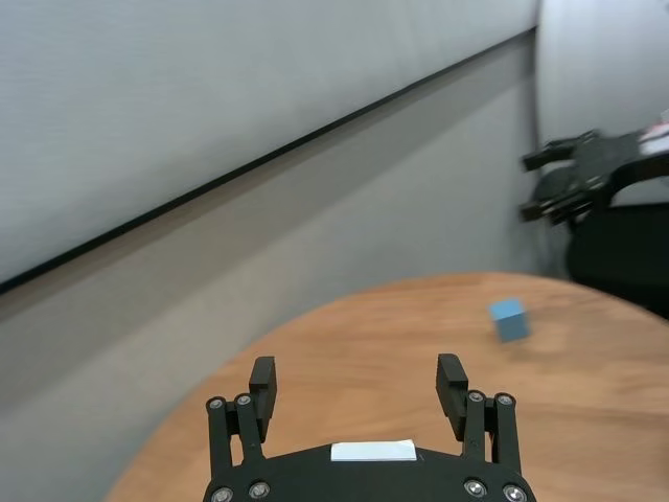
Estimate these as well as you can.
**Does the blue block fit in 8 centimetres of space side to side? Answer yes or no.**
Yes.

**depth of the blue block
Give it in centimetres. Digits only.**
41.5

